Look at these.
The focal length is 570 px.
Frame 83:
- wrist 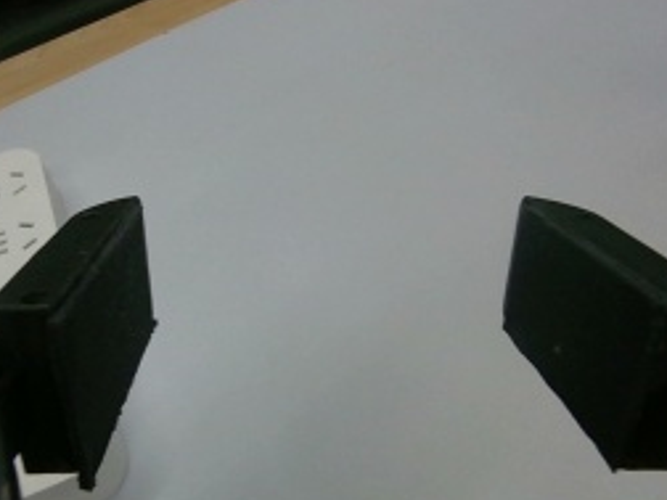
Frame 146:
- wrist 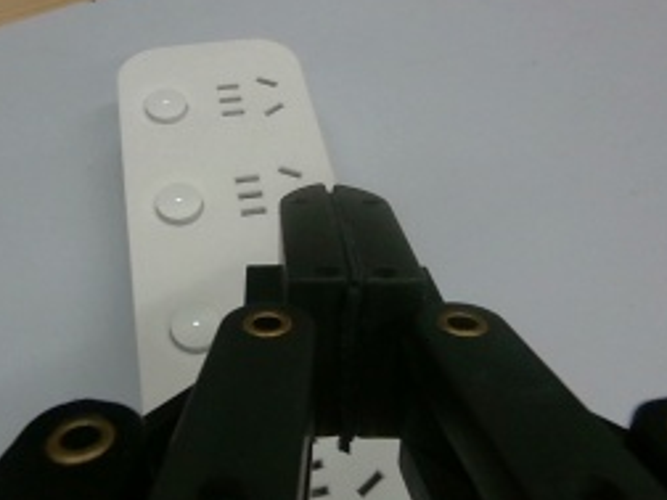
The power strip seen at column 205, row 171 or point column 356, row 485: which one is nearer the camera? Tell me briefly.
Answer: I'd say point column 356, row 485.
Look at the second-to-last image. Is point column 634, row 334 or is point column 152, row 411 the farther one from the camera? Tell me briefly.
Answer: Point column 152, row 411 is further away.
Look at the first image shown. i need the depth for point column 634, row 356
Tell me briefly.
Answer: The camera is 3.2 inches from point column 634, row 356.
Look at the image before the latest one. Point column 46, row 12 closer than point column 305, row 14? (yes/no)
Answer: No.
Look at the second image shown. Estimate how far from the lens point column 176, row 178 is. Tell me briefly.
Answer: 7.2 inches.
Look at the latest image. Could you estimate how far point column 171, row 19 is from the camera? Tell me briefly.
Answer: Roughly 10.7 inches from the viewpoint.
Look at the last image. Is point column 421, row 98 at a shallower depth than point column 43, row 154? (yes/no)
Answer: No.
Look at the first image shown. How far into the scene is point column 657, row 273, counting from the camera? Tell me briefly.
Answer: 3.3 inches.
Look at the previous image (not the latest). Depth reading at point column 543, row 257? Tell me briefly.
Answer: It's about 4.0 inches away.
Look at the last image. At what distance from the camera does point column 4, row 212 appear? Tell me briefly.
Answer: Somewhere near 8.0 inches.
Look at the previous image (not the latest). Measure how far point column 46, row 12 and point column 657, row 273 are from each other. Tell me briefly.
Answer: The distance is about 89.0 inches.
